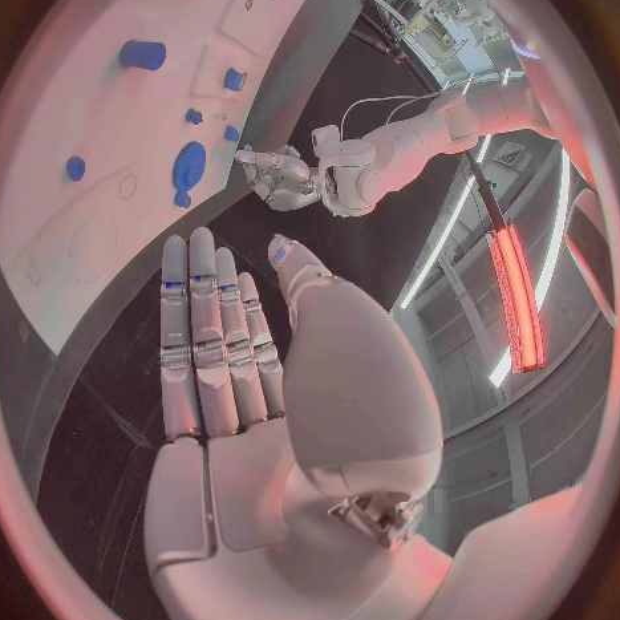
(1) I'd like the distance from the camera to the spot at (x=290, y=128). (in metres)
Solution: 0.50 m.
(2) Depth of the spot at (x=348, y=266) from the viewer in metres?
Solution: 1.08 m.
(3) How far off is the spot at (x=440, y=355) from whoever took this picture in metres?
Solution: 2.41 m.
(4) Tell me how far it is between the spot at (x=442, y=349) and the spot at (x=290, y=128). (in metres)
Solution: 3.06 m.
